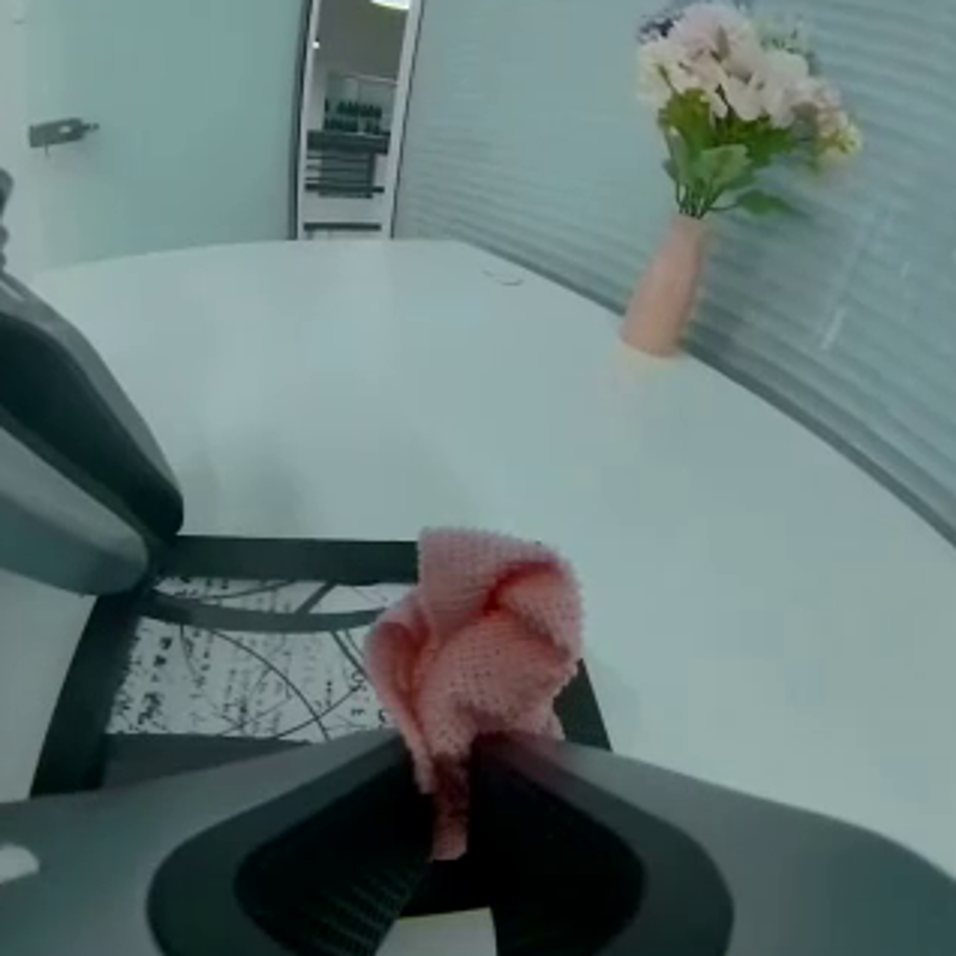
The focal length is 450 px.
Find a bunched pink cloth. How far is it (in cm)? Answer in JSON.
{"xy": [482, 635], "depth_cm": 8.6}
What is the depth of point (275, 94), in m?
1.20
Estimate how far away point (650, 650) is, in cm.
15.7
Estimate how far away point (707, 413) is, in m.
0.32
